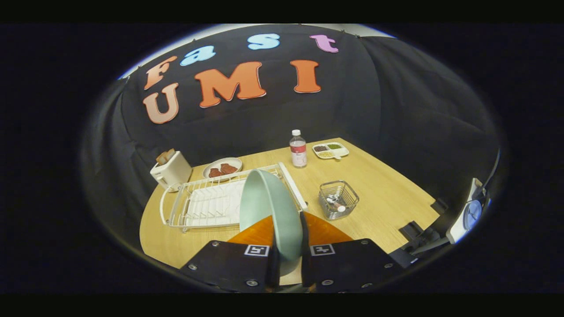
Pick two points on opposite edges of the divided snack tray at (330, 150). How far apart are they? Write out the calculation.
Physical size ≈ 18.1 cm
Opposite edges: (312, 150), (349, 151)
Size in pixels = √((349 − 312)² + (151 − 150)²) = 37 px
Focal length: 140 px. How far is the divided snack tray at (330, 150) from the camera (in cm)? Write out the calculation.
Distance from the camera = focal length × physical size ÷ size in pixels = 140 × 18.1 ÷ 37 = 68.5 cm
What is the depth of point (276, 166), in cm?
52.5
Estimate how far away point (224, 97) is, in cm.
62.6
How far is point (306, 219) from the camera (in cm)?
12.3
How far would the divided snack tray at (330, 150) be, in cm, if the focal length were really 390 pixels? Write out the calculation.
Distance from the camera = focal length × physical size ÷ size in pixels = 390 × 18.1 ÷ 37 = 190.8 cm
